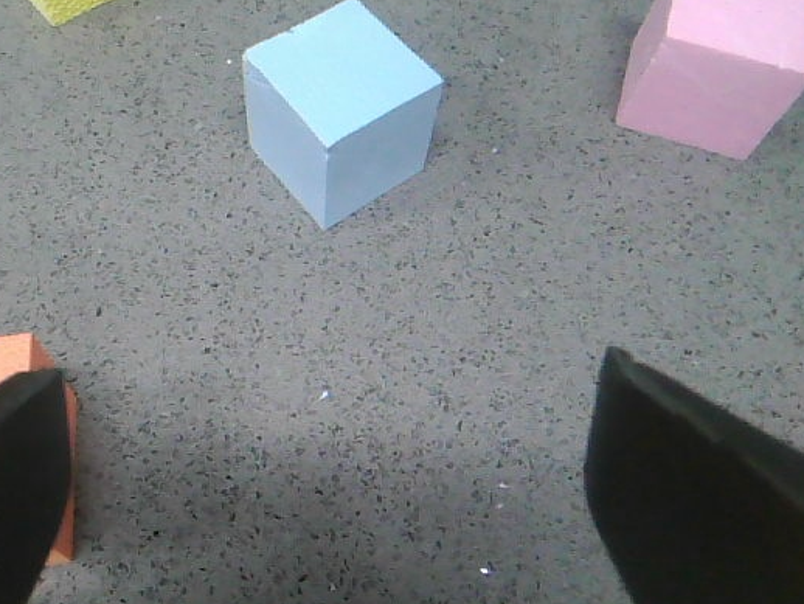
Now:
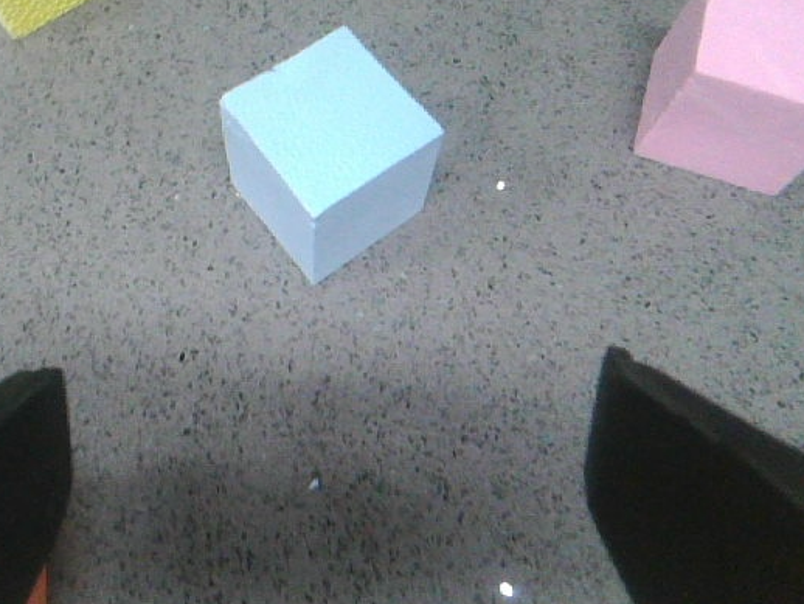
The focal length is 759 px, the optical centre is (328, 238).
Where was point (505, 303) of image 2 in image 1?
[499, 247]
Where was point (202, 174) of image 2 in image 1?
[222, 138]
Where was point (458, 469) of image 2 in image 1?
[457, 384]
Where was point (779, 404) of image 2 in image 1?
[756, 336]
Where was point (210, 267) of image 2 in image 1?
[229, 215]
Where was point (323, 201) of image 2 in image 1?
[335, 134]
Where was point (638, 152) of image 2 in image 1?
[620, 124]
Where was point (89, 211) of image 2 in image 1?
[119, 167]
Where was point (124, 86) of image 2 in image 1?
[152, 65]
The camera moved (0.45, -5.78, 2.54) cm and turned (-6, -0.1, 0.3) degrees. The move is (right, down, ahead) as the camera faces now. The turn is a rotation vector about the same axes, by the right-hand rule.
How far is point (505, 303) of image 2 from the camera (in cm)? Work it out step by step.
Match in image 1: (499, 247)
Lens distortion: small
Corrected for the turn = (499, 247) rotated by (6, 0.1, -0.3) degrees = (501, 166)
Parallax in y = 166 - 303 = -137 px
Pixels from centre = 166 - 238 = -72 px
Depth = (focal length * move down - pixels from centre * move ahead) / parallax = (759 * (-5.78) - (-72) * 2.54) / (-137) = (-4387.02 - (-182.88)) / (-137) = -4204.14 / (-137) = 30.7 cm
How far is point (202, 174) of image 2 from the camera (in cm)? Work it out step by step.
Match in image 1: (222, 138)
Lens distortion: small
Corrected for the turn = (222, 138) rotated by (6, 0.1, -0.3) degrees = (221, 56)
Parallax in y = 56 - 174 = -118 px
Pixels from centre = 56 - 238 = -182 px
Depth = (focal length * move down - pixels from centre * move ahead) / parallax = (759 * (-5.78) - (-182) * 2.54) / (-118) = (-4387.02 - (-462.28)) / (-118) = -3924.74 / (-118) = 33.3 cm
